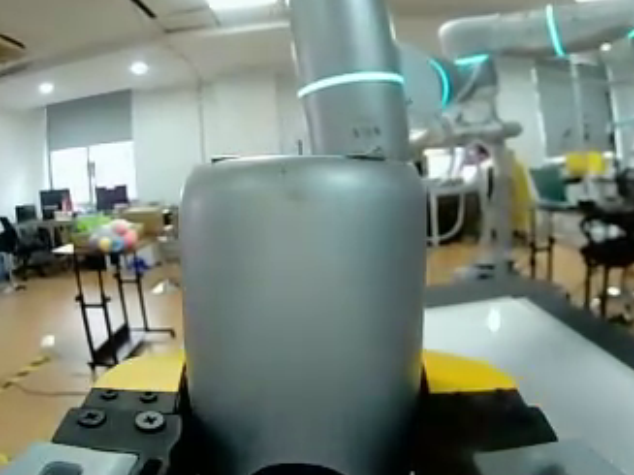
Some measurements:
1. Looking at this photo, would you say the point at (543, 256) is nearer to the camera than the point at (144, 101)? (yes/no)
yes
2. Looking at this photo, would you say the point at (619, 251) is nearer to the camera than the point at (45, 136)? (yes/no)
yes
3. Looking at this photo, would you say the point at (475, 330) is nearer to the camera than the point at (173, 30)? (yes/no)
yes
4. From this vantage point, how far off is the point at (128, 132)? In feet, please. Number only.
15.5
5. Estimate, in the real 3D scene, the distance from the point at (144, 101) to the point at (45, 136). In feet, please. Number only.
6.0
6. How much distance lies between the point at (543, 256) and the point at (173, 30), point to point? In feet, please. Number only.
13.5
